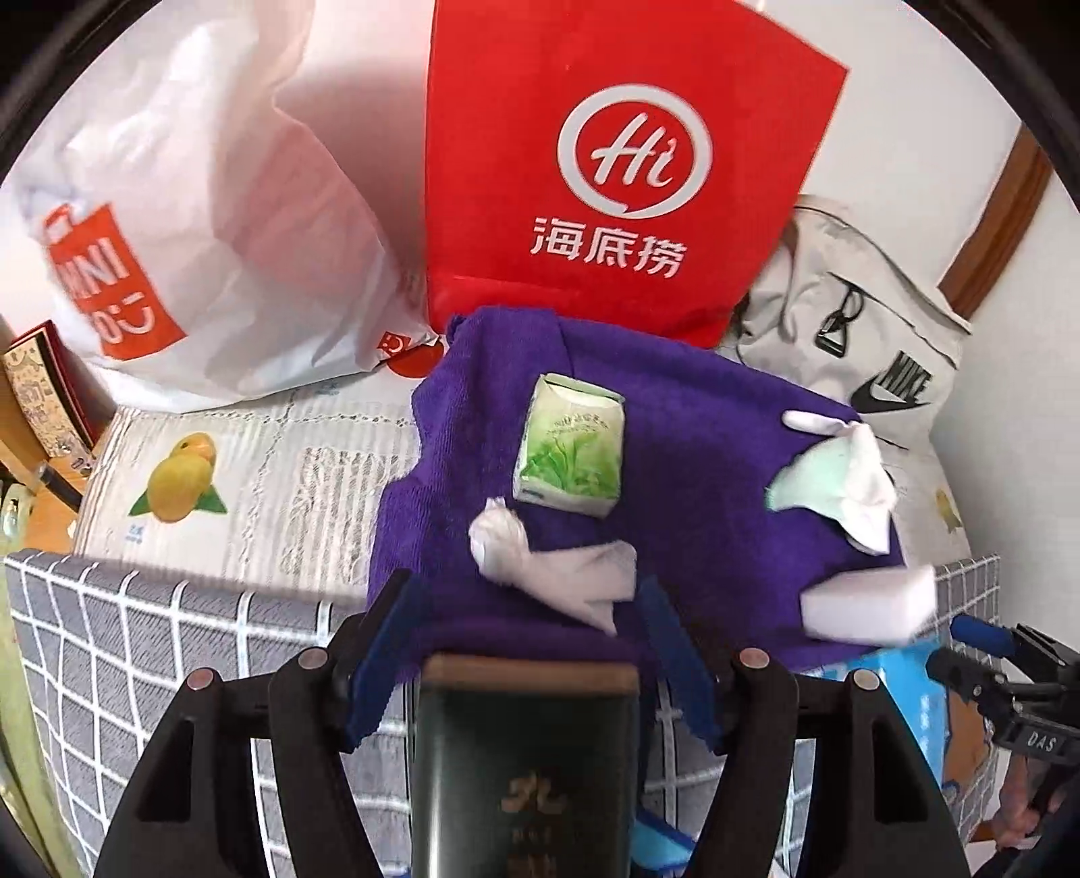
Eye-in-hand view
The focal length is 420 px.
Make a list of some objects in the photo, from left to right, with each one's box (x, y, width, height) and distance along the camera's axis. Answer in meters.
1. purple towel: [369, 308, 533, 363]; 0.274 m
2. crumpled white tissue: [468, 498, 169, 138]; 0.196 m
3. green white tissue pack: [513, 373, 112, 145]; 0.216 m
4. crumpled white tissue: [766, 411, 131, 144]; 0.221 m

